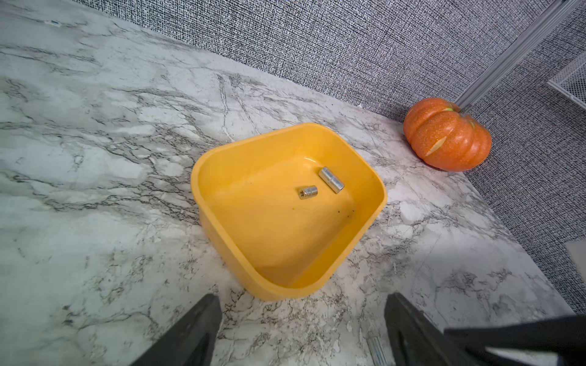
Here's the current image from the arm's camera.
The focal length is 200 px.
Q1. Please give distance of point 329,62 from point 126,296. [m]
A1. Straight line: 0.563 meters.

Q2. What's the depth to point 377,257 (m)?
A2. It's 0.290 meters away.

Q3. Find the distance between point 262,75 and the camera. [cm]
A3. 45.6 centimeters or so.

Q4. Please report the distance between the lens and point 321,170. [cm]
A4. 33.1 centimeters from the camera.

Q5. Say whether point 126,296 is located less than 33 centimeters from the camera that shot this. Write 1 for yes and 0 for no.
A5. 1

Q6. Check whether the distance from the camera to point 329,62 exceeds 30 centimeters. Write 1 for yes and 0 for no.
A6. 1

